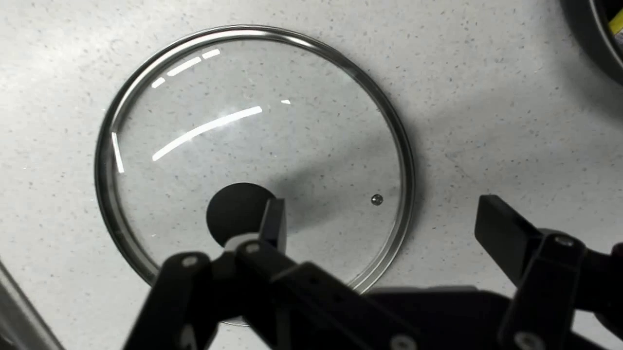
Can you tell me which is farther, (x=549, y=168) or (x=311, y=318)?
(x=549, y=168)

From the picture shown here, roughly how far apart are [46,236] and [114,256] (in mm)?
65

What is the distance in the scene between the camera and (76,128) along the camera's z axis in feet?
1.012

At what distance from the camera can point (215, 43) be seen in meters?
0.288

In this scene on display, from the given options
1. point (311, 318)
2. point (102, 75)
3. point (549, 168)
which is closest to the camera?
point (311, 318)

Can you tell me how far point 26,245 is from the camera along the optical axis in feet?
1.120

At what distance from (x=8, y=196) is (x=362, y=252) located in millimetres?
333

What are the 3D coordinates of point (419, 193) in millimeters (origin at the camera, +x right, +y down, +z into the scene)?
(96, 21, 326)

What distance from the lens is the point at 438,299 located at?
89 mm

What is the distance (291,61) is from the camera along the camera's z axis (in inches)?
11.49

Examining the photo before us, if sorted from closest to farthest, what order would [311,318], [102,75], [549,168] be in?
[311,318]
[102,75]
[549,168]

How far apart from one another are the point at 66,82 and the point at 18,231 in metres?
0.156

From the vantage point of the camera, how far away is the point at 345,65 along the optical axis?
11.44 inches

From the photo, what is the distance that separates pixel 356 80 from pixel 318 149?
0.067 m

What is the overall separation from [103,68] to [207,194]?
135 millimetres

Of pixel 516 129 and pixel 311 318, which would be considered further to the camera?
pixel 516 129

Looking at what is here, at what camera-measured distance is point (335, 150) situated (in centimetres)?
31.3

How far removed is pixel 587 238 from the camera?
338 mm

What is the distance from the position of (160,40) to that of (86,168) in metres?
0.135

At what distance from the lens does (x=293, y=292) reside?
87mm

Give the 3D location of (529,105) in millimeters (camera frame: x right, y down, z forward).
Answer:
(182, -56, 302)

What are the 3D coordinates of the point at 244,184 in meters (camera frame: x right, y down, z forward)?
(-0.050, 0.010, 0.255)

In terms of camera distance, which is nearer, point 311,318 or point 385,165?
point 311,318
